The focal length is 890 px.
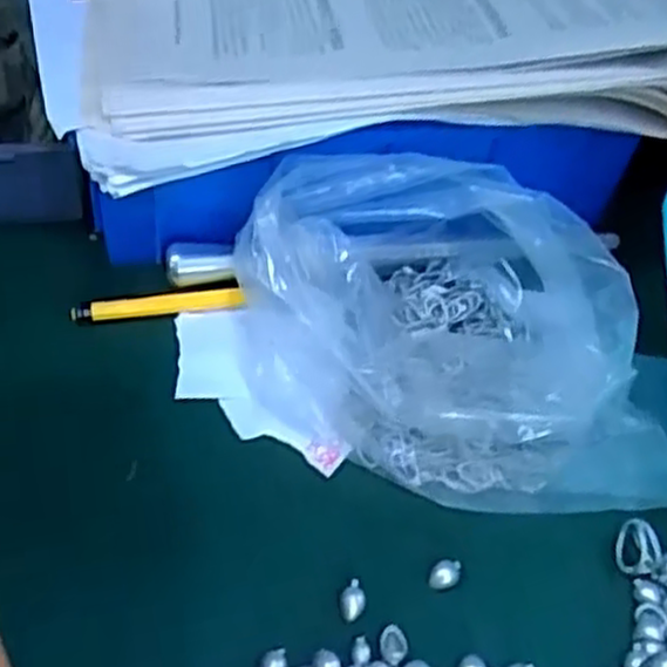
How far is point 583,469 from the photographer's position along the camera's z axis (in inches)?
14.90

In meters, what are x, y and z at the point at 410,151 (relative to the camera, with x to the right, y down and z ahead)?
(0.034, -0.081, 0.394)

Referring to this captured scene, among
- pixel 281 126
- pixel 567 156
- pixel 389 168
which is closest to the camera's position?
pixel 281 126

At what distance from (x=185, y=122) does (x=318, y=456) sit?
5.88 inches

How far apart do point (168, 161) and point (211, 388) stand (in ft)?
0.339

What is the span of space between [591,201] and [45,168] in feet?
0.912

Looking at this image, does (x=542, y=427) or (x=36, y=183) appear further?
(x=36, y=183)

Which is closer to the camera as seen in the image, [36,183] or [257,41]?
[257,41]

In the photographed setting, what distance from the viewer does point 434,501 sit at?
371 mm

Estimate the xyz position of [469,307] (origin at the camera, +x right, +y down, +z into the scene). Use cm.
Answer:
(6.1, -1.2, 39.8)

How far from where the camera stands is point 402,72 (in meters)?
0.368

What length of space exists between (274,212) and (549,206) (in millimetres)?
119

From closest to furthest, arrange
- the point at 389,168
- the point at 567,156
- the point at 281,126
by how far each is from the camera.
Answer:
the point at 281,126
the point at 389,168
the point at 567,156

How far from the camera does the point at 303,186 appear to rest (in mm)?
384

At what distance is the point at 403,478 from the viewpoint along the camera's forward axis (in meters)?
0.373

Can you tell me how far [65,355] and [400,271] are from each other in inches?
6.36

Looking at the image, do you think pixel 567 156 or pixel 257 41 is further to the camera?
pixel 567 156

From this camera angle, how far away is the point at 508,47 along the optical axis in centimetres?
37.7

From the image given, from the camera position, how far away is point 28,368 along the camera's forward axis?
391 millimetres

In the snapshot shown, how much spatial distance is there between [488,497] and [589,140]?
187mm

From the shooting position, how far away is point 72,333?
40.5 centimetres

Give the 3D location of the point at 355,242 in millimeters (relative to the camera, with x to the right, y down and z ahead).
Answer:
(10, -43, 415)

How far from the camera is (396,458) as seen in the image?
37.7 cm
